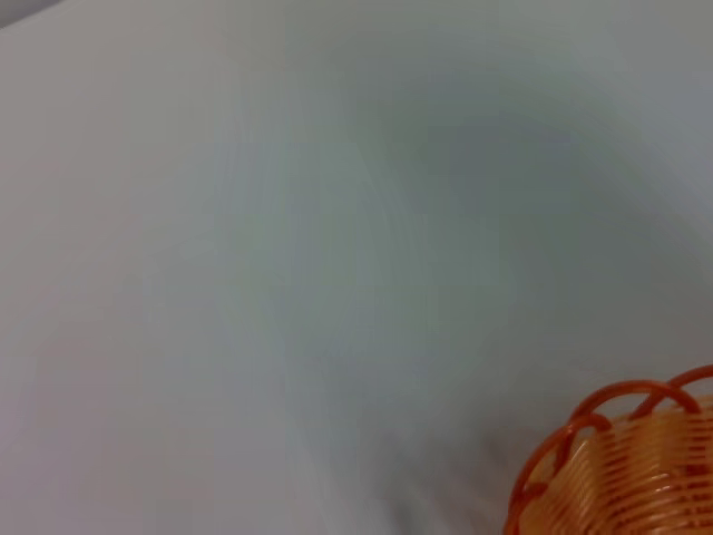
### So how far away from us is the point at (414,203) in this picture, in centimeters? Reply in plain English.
The point at (414,203) lies at roughly 26.4 cm from the camera.

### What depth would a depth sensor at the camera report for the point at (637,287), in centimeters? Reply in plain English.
The camera is separated from the point at (637,287) by 25.1 cm.

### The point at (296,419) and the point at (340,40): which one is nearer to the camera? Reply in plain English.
Checking the point at (296,419) against the point at (340,40), the one with less depth is the point at (296,419).

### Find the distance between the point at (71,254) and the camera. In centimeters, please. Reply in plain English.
Looking through the camera, the point at (71,254) is about 25.6 cm away.

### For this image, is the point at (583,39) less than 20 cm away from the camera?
No.

